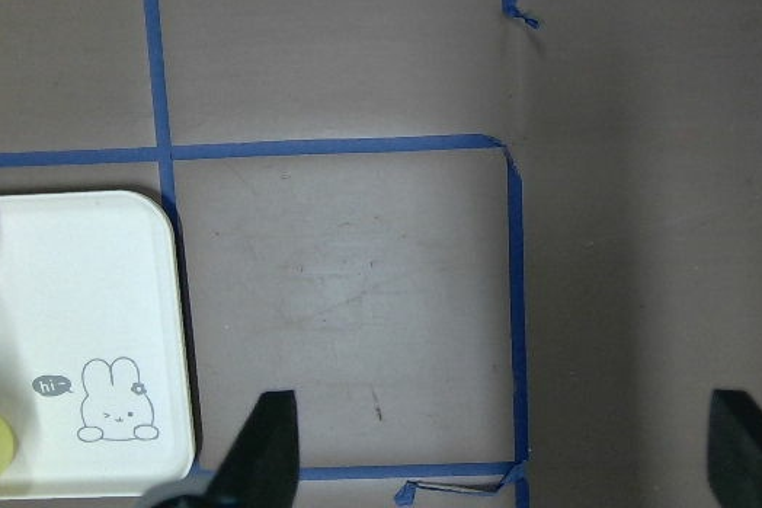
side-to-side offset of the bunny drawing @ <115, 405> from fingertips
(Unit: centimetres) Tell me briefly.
From here, 26.2 cm left.

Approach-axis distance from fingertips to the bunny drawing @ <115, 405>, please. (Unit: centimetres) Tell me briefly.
Approximately 30.9 cm.

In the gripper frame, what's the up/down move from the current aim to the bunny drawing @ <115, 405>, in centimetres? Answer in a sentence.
You need 15.5 cm down.

